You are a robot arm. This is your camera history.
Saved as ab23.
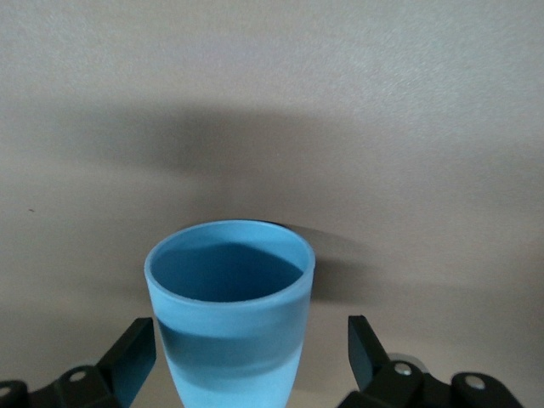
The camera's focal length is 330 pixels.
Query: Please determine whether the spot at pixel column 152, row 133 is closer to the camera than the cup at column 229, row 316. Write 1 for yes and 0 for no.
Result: 0
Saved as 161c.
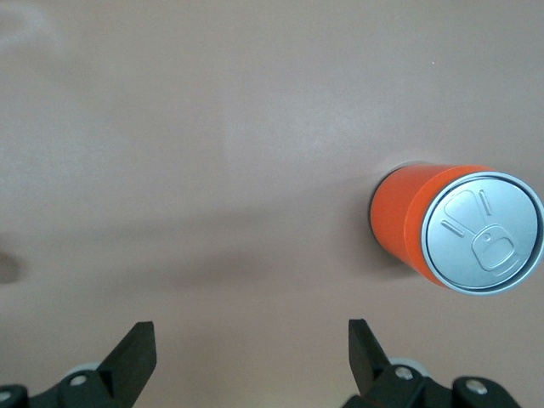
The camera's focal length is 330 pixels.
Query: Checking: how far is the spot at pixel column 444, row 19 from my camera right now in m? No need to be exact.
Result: It's about 0.57m away.
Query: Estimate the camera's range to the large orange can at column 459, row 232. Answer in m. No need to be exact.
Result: Maybe 0.42m.
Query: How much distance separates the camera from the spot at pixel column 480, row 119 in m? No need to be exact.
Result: 0.60m, roughly.
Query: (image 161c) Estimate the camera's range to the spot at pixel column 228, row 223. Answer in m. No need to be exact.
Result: Maybe 0.63m.
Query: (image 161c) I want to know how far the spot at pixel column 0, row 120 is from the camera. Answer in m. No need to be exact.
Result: The depth is 0.61m.
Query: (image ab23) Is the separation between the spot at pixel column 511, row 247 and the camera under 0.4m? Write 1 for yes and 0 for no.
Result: 1
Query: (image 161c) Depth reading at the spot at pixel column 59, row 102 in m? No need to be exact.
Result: That's 0.60m.
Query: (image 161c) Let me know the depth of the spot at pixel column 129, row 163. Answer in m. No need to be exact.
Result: I'd say 0.61m.
